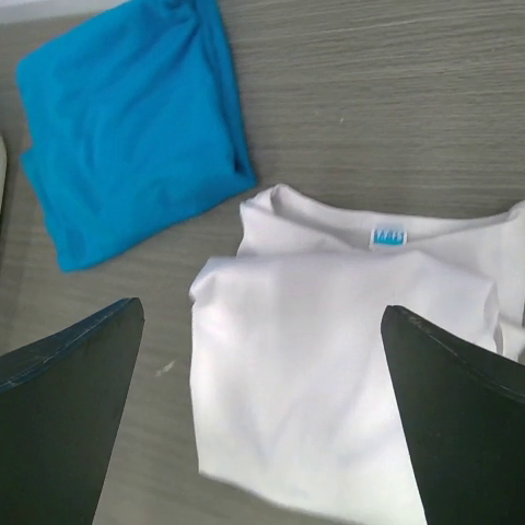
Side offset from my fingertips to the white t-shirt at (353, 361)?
57mm right.
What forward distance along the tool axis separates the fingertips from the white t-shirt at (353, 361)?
Approximately 44mm.
